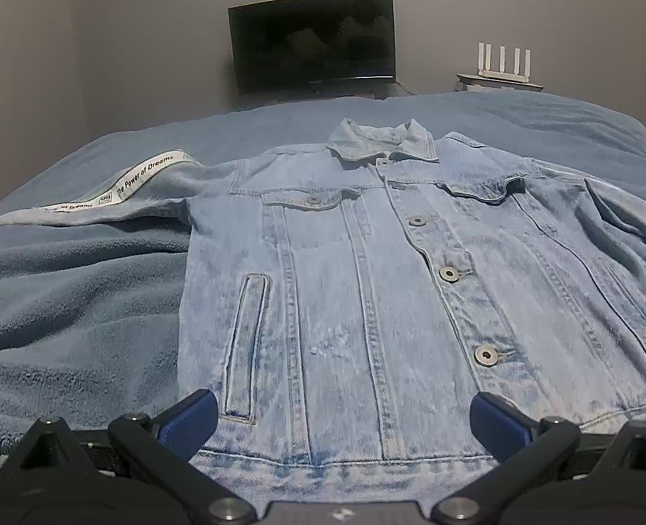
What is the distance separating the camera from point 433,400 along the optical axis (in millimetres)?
226

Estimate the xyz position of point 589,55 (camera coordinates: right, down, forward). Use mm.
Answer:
(1434, -1199, 1572)

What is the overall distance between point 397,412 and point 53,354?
239mm

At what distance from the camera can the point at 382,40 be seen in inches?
66.18

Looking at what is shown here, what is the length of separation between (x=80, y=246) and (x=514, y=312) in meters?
0.43

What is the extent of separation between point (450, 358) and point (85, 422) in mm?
246

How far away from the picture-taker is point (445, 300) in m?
0.30

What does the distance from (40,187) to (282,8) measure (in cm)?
144.0

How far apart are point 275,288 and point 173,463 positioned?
255mm

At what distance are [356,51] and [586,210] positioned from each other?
5.400 ft

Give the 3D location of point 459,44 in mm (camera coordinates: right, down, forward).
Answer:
(675, -1138, 1705)

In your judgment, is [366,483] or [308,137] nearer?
[366,483]

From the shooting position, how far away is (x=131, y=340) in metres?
0.27

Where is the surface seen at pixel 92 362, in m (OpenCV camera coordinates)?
(-0.163, 0.065, 0.234)

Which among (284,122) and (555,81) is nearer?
(284,122)

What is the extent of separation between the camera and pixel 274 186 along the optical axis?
1.674 ft

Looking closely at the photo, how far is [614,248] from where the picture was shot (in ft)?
1.14

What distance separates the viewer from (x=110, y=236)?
1.401ft

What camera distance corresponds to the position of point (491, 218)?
43.0 cm

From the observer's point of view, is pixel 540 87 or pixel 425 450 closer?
pixel 425 450

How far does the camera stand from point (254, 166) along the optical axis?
571 millimetres

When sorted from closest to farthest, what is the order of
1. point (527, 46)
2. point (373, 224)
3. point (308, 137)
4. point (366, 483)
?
point (366, 483), point (373, 224), point (308, 137), point (527, 46)

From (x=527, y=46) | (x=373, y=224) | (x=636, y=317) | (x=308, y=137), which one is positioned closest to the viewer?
(x=636, y=317)
